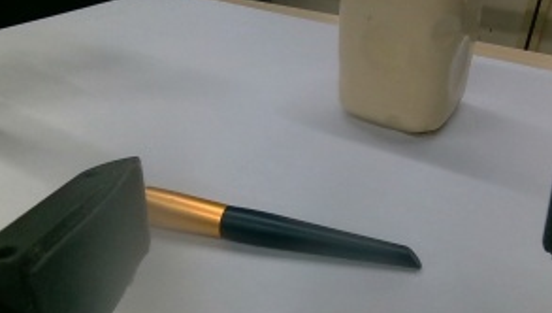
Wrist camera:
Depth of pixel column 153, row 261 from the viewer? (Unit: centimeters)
20.8 cm
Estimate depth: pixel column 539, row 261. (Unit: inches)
7.3 in
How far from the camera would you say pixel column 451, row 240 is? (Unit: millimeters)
202 mm
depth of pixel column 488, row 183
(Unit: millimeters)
234 mm
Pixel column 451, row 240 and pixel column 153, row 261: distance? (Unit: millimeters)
149 mm
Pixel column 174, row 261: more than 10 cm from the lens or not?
yep
